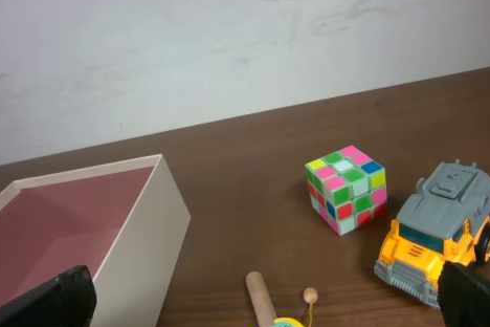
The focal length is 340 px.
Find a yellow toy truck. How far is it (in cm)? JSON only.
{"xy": [441, 233], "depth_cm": 22.4}
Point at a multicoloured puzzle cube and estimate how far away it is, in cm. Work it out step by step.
Position in the image: (346, 175)
Opposite edges: (334, 152), (363, 224)
Apparent size = sqrt((363 - 334)^2 + (224 - 152)^2) = 78 px
Physical size: about 7.7 cm
Distance = focal length * physical size / apparent size = 340 * 7.7 / 78 = 33.6 cm
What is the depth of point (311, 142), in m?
0.491
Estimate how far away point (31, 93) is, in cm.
63.0
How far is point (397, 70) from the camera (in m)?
0.575
